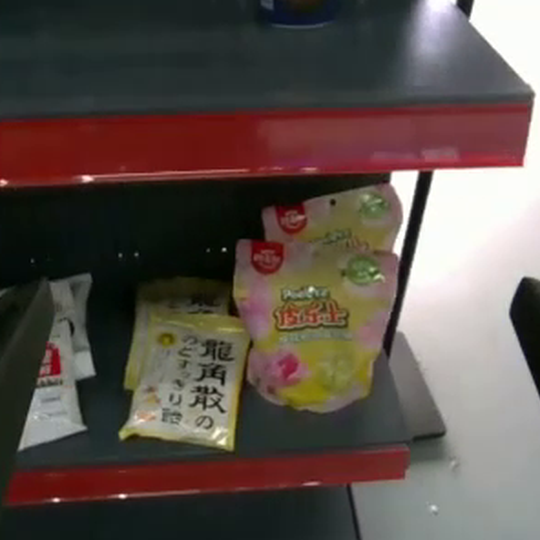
1. In the picture, is the yellow-white bag @ 190,385 further left or further right than the pink-green bag @ 318,320?
left
2. In the robot's view, is the pink-green bag @ 318,320 narrower than 100 millimetres?
no
3. In the robot's view, is the yellow-white bag @ 190,385 narrower than 200 millimetres?
yes
